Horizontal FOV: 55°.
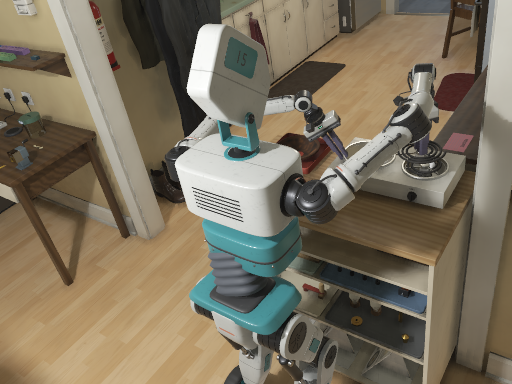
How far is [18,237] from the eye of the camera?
133.54 inches

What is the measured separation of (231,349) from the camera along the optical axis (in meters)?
2.34

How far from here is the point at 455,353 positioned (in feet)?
6.85

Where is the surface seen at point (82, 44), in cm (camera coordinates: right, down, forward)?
(-86.0, -73.1, 242.4)

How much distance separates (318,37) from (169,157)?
166.06 inches

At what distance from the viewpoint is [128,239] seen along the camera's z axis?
10.405 ft

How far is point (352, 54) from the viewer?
517.1 cm

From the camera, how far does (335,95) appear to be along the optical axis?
14.518ft

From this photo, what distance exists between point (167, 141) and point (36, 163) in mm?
1149

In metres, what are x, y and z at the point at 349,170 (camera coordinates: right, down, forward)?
(0.229, -0.053, 1.201)

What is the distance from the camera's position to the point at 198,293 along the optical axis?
4.970 ft

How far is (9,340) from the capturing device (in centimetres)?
261.5

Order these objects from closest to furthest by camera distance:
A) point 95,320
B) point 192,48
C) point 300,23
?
point 95,320
point 192,48
point 300,23

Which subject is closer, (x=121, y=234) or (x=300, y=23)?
(x=121, y=234)

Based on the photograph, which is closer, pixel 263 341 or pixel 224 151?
pixel 224 151

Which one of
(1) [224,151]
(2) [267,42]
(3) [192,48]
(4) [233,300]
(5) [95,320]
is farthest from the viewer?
(2) [267,42]

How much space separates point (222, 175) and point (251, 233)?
0.566 ft

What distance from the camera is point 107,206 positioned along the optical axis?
3245 millimetres

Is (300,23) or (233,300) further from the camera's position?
(300,23)

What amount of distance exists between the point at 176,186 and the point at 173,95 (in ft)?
2.15

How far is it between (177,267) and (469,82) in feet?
9.78

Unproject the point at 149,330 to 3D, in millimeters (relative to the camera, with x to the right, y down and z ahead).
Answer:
(-547, 712, 2515)

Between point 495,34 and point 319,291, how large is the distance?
118.3 cm
